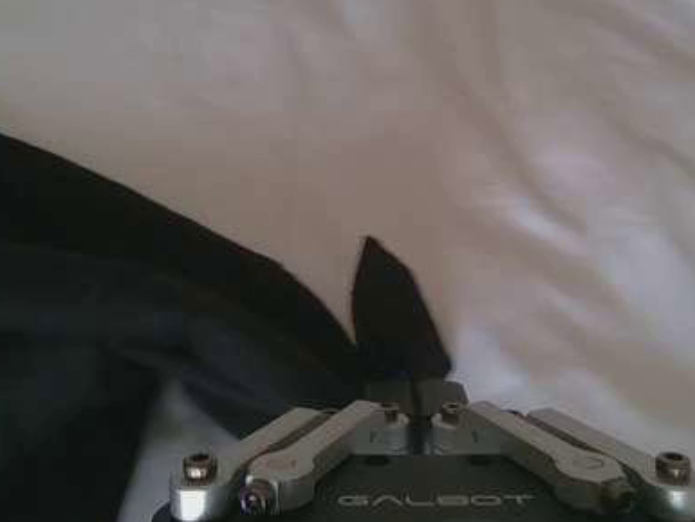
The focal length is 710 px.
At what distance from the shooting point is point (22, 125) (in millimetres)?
331

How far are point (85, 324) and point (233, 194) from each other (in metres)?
0.094

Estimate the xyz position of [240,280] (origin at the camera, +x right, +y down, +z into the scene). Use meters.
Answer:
(-0.040, 0.007, 0.270)

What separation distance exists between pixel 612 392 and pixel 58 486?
18.7 cm

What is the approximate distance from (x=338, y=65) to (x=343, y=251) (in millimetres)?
129

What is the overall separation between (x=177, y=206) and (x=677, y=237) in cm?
21.7

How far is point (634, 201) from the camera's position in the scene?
317 millimetres

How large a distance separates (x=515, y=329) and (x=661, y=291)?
0.067 metres

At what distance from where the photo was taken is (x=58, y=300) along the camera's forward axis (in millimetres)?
242

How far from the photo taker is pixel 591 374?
255 millimetres

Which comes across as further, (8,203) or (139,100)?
(139,100)

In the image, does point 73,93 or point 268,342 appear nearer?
point 268,342

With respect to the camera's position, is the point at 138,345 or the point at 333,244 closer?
the point at 138,345

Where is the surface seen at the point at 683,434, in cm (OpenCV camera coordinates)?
(11.5, 6.0, 24.1)

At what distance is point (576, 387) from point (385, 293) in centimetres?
7.8

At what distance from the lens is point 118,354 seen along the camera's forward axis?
9.62 inches

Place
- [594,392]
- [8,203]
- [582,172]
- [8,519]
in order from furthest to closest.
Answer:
1. [582,172]
2. [8,203]
3. [594,392]
4. [8,519]

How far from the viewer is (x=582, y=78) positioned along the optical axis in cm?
37.6

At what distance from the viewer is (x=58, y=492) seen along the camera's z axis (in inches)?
8.81

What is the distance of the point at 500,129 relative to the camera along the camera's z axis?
1.128 feet

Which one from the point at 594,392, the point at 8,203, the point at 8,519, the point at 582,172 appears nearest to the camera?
the point at 8,519

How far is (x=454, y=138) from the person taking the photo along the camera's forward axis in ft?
1.108

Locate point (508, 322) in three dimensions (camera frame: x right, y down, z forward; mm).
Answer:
(61, 23, 269)
